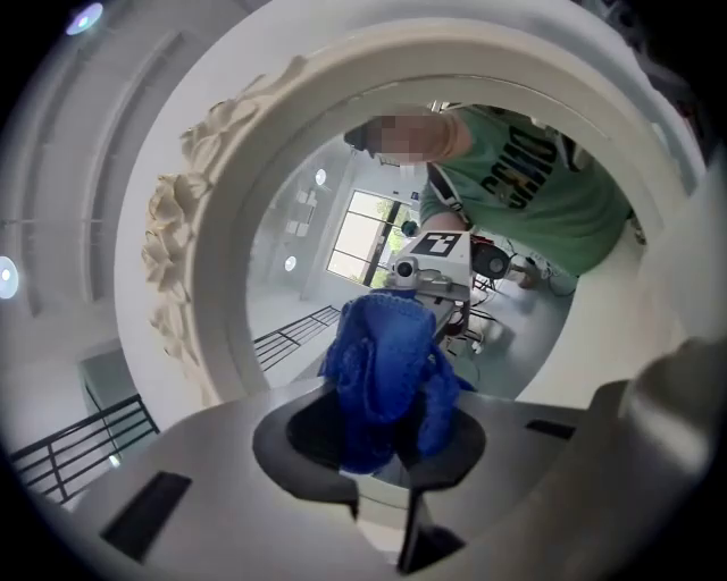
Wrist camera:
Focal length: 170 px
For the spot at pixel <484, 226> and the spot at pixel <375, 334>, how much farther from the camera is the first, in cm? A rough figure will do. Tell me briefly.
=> 37 cm, approximately.
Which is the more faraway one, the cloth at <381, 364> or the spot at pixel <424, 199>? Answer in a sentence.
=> The farther one is the spot at pixel <424, 199>.
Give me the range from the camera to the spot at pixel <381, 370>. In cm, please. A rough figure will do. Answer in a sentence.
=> It's roughly 9 cm from the lens.
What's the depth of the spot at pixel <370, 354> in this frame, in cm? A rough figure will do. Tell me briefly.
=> Close to 9 cm.
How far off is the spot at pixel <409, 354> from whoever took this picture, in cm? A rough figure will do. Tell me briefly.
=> Maybe 9 cm.
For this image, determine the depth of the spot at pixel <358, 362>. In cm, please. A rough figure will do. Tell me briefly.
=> 9 cm, roughly.
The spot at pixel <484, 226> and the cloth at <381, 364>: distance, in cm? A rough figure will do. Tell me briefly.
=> About 60 cm.
